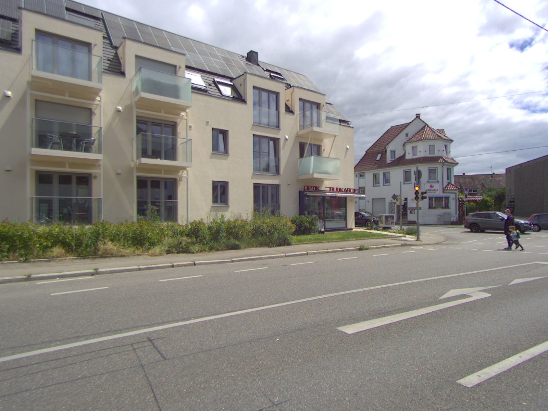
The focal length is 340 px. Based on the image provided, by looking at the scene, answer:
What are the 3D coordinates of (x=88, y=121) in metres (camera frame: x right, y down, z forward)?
(-8.11, -3.55, 14.68)

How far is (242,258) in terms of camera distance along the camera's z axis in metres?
11.4

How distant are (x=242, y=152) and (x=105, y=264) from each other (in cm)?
1132

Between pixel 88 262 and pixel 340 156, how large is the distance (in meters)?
18.6

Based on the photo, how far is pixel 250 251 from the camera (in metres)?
12.1

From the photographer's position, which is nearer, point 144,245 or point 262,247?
point 144,245

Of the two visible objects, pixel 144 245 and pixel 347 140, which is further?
pixel 347 140

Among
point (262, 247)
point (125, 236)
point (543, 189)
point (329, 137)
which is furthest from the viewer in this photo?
point (543, 189)

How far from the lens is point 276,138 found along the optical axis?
2105cm

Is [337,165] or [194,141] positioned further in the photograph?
[337,165]

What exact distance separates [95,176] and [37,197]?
2.29m

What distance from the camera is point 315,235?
17.3m

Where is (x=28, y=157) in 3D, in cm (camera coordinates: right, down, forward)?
(-924, -175, 1261)

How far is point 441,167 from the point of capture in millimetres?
41665

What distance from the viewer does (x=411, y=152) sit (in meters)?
44.0

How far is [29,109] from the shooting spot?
525 inches

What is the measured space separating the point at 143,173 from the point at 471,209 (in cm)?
4488

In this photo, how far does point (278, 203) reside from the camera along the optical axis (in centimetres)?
2095

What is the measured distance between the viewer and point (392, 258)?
38.0 feet

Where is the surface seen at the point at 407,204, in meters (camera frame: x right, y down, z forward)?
(17.19, -0.10, 43.57)

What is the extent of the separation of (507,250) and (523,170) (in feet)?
129

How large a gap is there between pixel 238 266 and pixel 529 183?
4714 centimetres

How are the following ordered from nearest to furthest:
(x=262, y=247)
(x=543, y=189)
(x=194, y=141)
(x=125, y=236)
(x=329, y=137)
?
(x=125, y=236), (x=262, y=247), (x=194, y=141), (x=329, y=137), (x=543, y=189)
